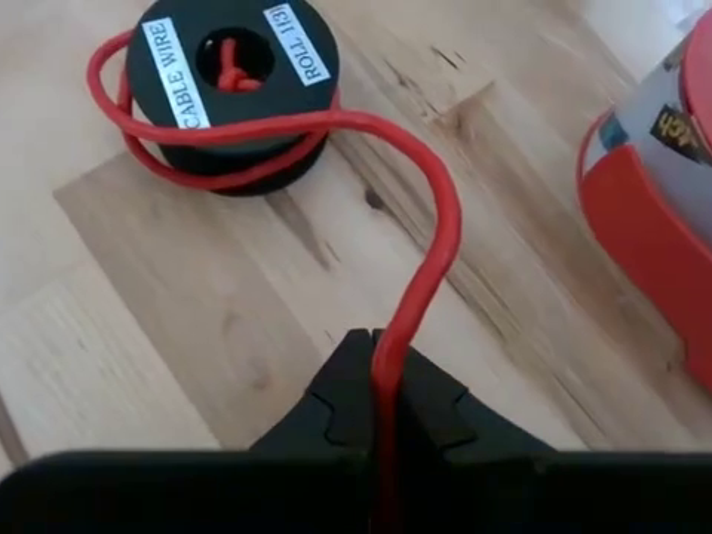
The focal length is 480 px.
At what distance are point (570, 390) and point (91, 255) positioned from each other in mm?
175

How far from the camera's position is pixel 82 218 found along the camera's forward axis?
6.58 inches

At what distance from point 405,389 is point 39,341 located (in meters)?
0.136

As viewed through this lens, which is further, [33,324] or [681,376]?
[681,376]

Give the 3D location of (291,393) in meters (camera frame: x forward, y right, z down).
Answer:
(0.161, -0.022, 0.042)

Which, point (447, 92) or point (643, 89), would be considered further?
point (447, 92)

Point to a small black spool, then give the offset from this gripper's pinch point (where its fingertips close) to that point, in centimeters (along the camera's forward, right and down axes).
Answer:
(229, 67), offset (4.8, -4.7, -8.4)

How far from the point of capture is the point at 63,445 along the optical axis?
147 millimetres

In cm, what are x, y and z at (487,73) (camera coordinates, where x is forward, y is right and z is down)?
(20.6, 5.5, -8.2)

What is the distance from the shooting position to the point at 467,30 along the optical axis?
21.1 cm

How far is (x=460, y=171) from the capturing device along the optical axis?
0.630 feet

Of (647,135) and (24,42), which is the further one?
(24,42)

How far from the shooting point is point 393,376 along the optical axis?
8.4cm

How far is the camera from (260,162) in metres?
0.157

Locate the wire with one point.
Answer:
(439, 223)

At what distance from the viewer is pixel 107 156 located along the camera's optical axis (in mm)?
174

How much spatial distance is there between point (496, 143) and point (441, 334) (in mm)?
82

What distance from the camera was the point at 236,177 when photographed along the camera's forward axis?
16.2 centimetres

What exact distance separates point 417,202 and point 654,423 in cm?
11.5
